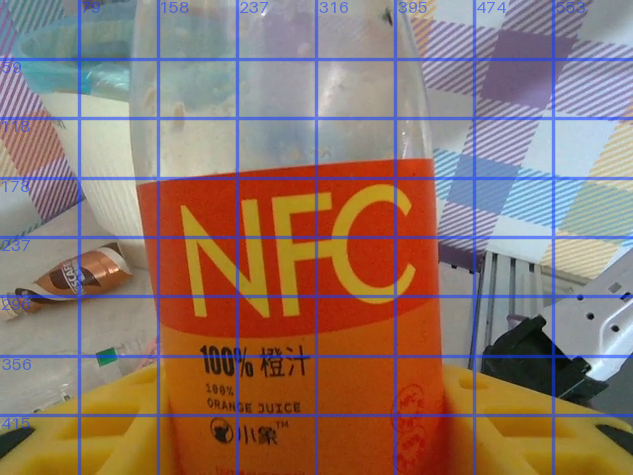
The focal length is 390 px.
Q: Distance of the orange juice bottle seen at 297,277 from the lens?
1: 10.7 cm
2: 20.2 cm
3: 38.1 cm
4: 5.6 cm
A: 4
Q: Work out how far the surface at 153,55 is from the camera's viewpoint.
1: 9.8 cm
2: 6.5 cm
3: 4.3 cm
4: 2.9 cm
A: 2
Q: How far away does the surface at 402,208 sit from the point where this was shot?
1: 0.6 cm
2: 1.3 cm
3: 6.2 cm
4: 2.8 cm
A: 3
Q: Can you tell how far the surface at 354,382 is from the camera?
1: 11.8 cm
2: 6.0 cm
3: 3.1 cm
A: 2
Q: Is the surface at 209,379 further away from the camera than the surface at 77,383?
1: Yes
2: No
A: 2
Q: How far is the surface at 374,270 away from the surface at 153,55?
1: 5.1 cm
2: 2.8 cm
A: 1
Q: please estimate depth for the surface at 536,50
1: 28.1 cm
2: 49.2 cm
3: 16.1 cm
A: 2
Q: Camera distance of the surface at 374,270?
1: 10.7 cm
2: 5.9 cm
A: 2
